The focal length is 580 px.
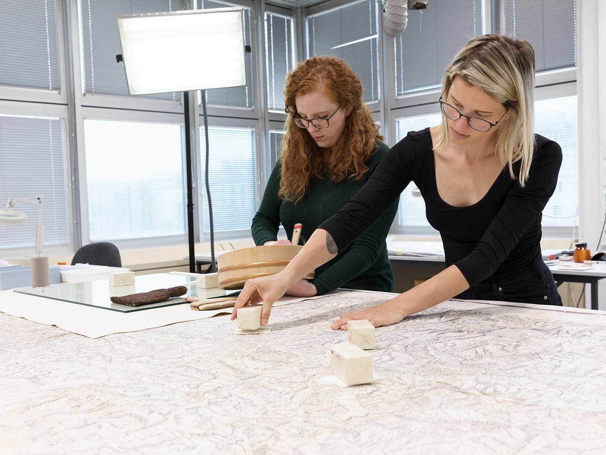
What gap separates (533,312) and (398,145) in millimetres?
511

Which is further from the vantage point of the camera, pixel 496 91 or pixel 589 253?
pixel 589 253

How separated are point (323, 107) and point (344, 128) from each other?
4.5 inches

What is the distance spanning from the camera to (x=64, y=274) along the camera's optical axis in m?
2.52

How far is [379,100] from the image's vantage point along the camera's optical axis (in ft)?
17.7

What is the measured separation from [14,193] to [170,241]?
4.33 ft

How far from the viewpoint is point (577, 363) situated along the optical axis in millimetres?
829

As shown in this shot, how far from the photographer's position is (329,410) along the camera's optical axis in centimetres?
67

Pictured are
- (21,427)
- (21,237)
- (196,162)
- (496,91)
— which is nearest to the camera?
(21,427)

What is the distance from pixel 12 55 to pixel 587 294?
4.45 meters

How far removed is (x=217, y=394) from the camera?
0.74 metres

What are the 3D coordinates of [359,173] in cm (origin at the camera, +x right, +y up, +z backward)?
(17, 16, -169)

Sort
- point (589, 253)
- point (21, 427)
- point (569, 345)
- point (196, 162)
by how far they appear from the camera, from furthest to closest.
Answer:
point (196, 162) > point (589, 253) > point (569, 345) > point (21, 427)

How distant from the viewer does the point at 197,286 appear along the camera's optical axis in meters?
1.70

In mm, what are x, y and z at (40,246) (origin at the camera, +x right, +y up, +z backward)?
(-1202, -87, -2673)

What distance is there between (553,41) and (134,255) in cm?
357

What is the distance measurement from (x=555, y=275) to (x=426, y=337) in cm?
219

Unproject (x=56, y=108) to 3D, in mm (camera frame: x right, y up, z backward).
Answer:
(-1855, 894, -4384)

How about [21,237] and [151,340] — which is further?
[21,237]

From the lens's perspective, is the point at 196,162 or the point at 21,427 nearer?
the point at 21,427

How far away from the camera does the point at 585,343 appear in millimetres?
943

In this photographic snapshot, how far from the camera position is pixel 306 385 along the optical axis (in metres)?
0.77

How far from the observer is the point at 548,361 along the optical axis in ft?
2.78
